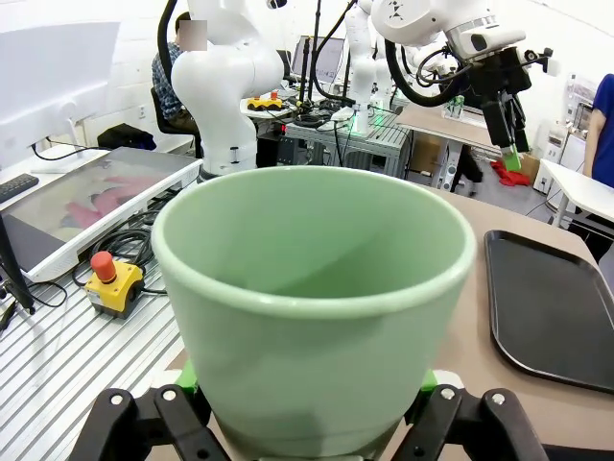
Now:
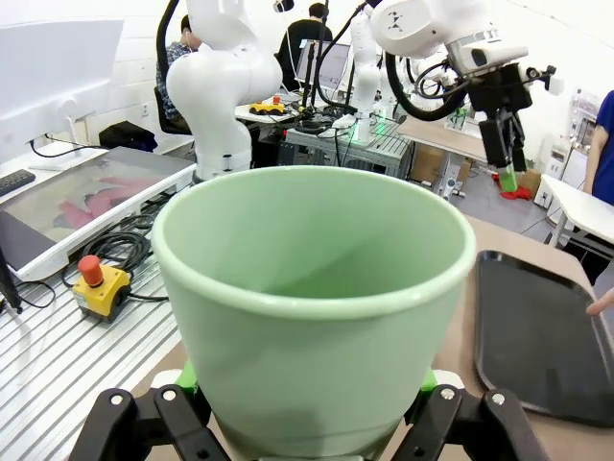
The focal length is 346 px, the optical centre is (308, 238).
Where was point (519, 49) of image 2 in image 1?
[517, 33]
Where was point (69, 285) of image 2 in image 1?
[80, 284]
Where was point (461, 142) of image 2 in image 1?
[459, 130]
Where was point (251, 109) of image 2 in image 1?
[250, 106]
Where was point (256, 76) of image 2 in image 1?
[259, 69]
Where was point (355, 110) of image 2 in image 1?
[353, 102]
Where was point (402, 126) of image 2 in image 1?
[400, 116]
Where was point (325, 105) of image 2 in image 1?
[322, 98]
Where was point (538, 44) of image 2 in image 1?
[534, 29]
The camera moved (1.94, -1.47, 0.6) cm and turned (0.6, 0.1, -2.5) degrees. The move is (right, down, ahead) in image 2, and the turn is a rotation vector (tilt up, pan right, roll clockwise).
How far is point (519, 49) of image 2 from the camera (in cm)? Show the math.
In image 1: (517, 33)
Lens distortion: too large to triangulate
Estimated depth ≈ 32.1 cm
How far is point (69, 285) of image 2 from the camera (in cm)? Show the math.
In image 1: (80, 284)
Lens distortion: too large to triangulate
Estimated depth ≈ 54.7 cm
